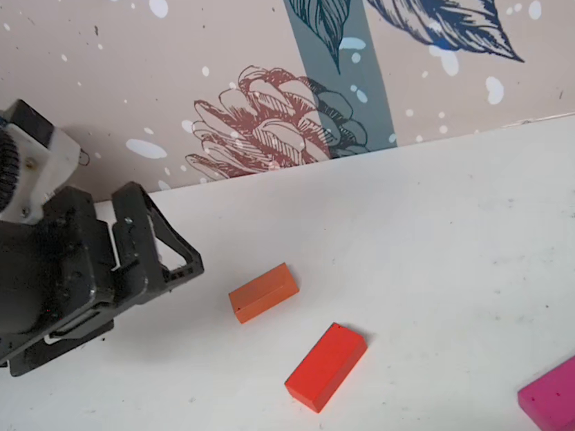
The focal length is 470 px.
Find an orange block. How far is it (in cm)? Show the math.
Position in the image: (271, 286)
Opposite edges: (233, 309), (292, 276)
Size in the image = √((292 − 233)² + (309 − 276)²) = 68 px
Real size ≈ 5.9 cm
Distance = focal length × real size / size in the image = 470 × 5.9 / 68 = 40.8 cm
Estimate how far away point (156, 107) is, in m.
0.641
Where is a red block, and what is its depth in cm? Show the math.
Position in the image: (312, 385)
Opposite edges: (299, 400), (352, 331)
Size in the image = √((352 − 299)² + (400 − 331)²) = 87 px
Real size ≈ 6.3 cm
Distance = focal length × real size / size in the image = 470 × 6.3 / 87 = 34.0 cm
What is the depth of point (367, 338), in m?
0.358
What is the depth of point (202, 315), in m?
0.449
